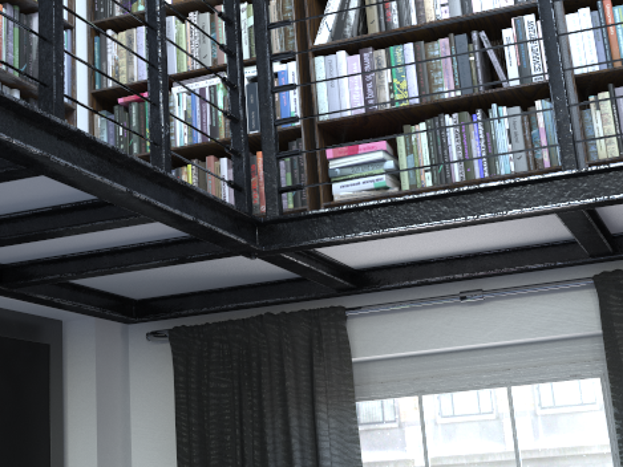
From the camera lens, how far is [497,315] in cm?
408

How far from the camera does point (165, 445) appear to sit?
4421 millimetres

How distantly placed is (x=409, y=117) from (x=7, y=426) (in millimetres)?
1708

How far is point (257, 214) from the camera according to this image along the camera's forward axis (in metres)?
4.14

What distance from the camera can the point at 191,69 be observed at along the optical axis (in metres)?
4.37

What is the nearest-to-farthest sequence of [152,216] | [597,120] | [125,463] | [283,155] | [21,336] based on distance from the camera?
[152,216] → [283,155] → [597,120] → [21,336] → [125,463]

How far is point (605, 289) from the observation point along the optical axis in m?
3.88

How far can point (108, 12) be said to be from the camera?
4541mm

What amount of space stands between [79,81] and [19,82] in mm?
941

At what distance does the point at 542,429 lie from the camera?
13.5ft

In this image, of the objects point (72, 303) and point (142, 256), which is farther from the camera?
point (72, 303)

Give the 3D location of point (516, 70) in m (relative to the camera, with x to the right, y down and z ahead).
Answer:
(0.69, -0.55, 3.93)

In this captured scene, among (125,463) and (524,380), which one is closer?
(524,380)

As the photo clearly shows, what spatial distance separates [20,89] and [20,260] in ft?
1.73

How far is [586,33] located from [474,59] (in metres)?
0.38

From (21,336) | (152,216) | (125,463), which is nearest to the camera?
(152,216)

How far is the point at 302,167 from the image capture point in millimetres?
4130

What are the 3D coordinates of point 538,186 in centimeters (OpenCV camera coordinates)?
(61, -13, 317)

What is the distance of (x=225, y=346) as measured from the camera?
14.1 feet

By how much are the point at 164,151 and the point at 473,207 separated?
0.88 metres

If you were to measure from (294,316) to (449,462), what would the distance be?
2.41 ft

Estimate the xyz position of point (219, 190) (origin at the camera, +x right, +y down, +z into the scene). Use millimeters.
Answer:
(-330, -156, 4234)

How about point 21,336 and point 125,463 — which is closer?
point 21,336
